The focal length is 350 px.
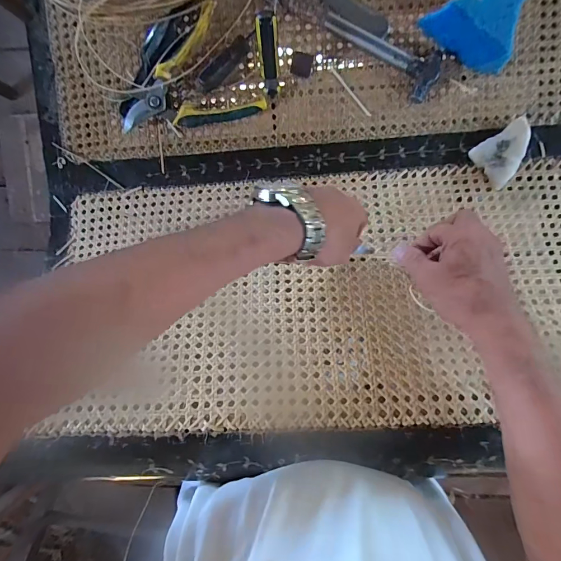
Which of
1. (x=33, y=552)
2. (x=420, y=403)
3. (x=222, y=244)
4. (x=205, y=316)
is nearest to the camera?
(x=222, y=244)

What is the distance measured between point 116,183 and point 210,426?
1.118 feet

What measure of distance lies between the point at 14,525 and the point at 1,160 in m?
1.276

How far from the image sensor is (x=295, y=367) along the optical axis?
1.207 ft

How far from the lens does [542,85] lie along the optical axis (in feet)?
1.391

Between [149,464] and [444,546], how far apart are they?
282 millimetres

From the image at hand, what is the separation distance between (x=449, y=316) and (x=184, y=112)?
38.9 cm

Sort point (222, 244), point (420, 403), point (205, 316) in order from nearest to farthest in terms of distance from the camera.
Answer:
1. point (222, 244)
2. point (420, 403)
3. point (205, 316)

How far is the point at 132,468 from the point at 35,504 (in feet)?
3.760

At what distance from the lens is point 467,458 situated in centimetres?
34.0

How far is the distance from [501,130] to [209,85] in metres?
0.366

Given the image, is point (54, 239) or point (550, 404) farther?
point (54, 239)

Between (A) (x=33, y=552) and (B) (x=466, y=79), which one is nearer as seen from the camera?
(B) (x=466, y=79)

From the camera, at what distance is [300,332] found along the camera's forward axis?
382mm

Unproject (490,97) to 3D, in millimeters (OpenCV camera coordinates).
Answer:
(260, -226, 429)

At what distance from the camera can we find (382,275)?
40.1 cm

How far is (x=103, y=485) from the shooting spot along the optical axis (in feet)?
4.301

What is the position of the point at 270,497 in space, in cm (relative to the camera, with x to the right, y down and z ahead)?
(-0.8, 17.8, 28.6)

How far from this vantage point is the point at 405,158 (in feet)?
1.466

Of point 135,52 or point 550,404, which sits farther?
point 135,52

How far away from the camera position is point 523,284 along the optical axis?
1.261 ft

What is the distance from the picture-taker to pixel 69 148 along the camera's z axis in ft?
1.554

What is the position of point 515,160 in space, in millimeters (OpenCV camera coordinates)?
(280, -142, 414)
